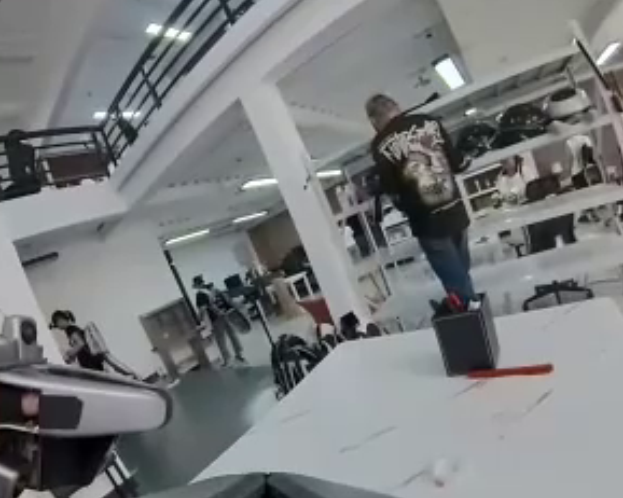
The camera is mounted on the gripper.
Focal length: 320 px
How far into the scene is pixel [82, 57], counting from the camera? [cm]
about 398.6 centimeters
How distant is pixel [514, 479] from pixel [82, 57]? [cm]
about 602.7 centimeters
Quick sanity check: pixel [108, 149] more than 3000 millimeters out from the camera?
yes
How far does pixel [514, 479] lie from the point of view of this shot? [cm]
about 27.3 centimeters
